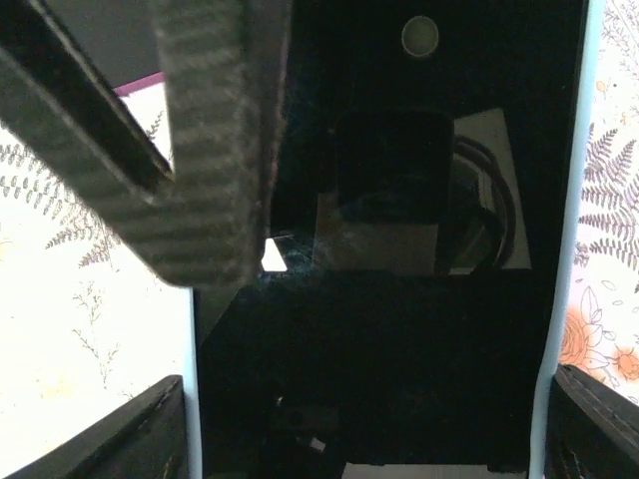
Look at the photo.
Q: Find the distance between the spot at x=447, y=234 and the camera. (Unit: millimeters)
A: 88 mm
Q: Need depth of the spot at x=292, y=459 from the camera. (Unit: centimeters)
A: 9.3 cm
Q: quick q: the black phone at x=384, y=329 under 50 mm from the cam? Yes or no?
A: no
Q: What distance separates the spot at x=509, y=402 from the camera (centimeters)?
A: 8.6 cm
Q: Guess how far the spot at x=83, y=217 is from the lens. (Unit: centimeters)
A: 24.2 cm
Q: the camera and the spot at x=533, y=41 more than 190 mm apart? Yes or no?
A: no
